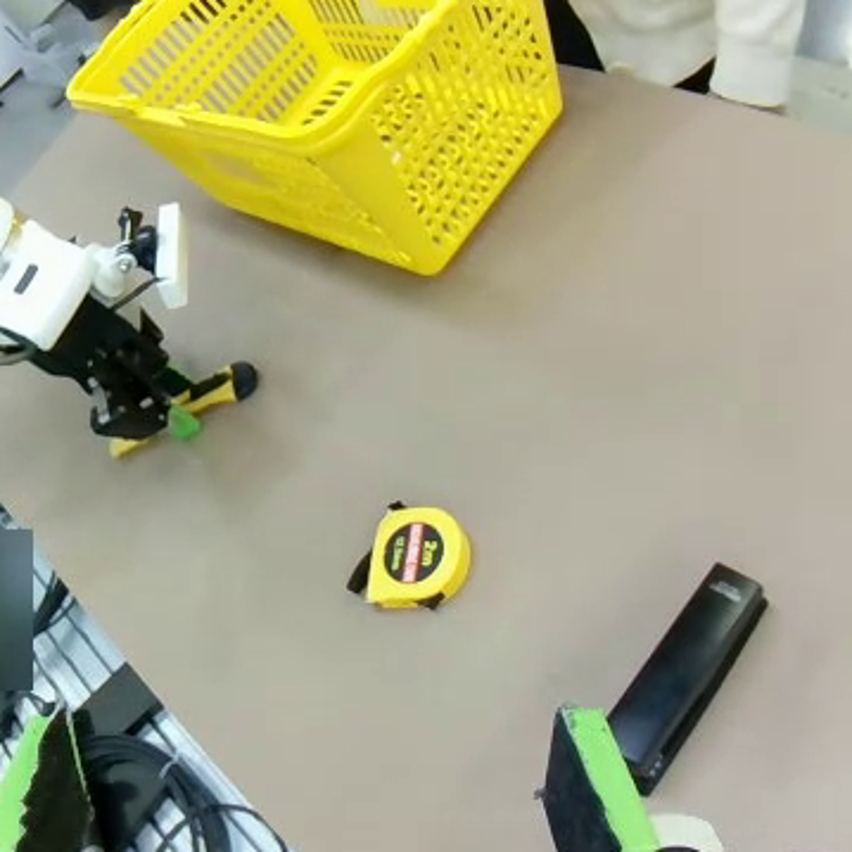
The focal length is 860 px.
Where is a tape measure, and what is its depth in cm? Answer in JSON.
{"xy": [416, 566], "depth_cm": 49.7}
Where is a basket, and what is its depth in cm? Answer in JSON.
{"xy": [274, 91], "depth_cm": 77.7}
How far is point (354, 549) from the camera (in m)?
0.551
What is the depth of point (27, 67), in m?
3.824
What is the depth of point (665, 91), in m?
0.586
